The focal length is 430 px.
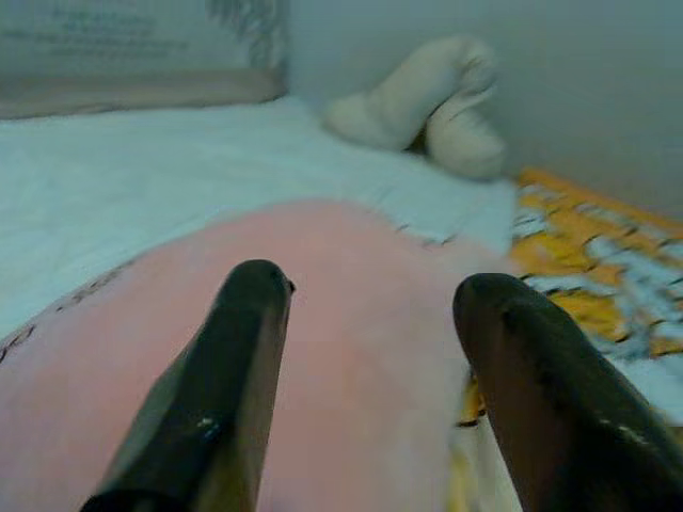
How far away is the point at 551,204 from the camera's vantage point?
0.956 metres

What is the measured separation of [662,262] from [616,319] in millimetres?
359

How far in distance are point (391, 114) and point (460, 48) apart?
20.9 cm

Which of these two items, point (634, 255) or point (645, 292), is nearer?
point (645, 292)

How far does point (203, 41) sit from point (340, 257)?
951mm

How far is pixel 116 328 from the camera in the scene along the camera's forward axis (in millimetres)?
205

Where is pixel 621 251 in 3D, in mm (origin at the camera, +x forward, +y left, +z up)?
(805, -527, 7)

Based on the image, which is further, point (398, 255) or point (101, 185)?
point (101, 185)

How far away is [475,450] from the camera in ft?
1.038

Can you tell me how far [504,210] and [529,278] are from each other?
0.298 metres

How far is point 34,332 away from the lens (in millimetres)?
198

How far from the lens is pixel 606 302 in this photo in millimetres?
596

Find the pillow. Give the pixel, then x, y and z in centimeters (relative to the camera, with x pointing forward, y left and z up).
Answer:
[352,277], at (27.4, -0.8, -1.5)

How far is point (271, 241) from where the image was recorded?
274 millimetres

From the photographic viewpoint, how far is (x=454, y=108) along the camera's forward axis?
1.005 meters

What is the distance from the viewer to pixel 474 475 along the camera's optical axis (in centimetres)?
29.7

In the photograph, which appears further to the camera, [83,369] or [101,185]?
[101,185]

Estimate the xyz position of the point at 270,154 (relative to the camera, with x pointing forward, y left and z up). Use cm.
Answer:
(85.3, 13.8, 19.8)
